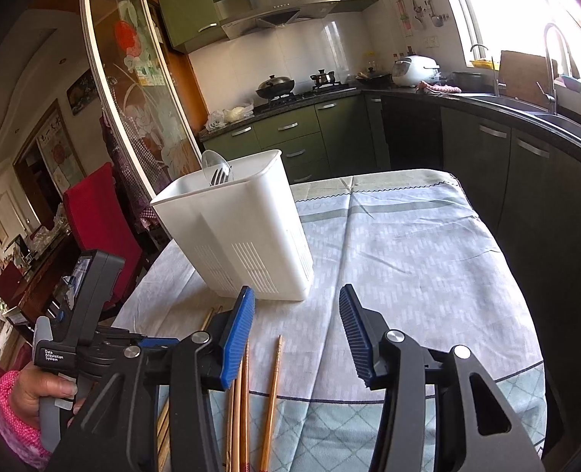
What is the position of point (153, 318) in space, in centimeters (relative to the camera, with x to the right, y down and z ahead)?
(-21.5, 12.8, 30.6)

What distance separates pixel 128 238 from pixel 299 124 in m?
1.371

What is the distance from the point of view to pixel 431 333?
0.589 ft

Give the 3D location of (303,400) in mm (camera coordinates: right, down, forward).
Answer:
(11, 144, 170)

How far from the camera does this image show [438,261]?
0.787 feet

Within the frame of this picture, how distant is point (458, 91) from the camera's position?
0.731m

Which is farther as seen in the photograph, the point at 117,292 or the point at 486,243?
the point at 117,292

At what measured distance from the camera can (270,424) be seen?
15.4cm

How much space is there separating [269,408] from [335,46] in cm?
247.1

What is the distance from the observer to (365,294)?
0.241 metres

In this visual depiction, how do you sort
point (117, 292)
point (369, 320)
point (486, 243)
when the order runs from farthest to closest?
point (117, 292) → point (486, 243) → point (369, 320)

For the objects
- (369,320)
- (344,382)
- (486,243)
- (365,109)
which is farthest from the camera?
(365,109)

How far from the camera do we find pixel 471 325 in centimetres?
16.5

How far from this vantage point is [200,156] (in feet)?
5.053

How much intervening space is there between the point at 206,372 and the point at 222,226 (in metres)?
0.156

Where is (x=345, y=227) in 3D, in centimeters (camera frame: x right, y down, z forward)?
(8.2, -1.3, 34.6)

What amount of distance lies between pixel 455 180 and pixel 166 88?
1.659 metres

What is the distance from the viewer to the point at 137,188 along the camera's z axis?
1.042 meters

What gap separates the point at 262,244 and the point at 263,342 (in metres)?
0.108

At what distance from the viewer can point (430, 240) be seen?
0.270 metres

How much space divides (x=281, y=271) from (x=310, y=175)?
5.569 ft

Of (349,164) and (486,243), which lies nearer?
(486,243)

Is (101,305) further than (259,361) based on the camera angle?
No
